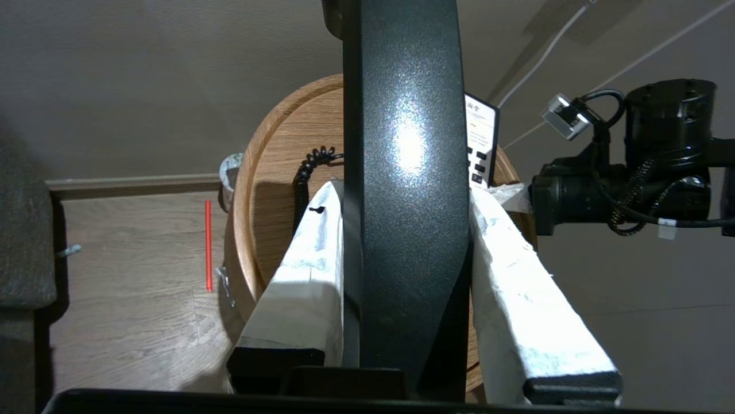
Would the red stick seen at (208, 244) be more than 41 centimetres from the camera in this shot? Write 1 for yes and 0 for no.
1
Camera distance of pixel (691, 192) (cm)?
30.3 centimetres, roughly.
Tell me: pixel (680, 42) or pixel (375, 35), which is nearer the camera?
It looks like pixel (375, 35) is nearer.
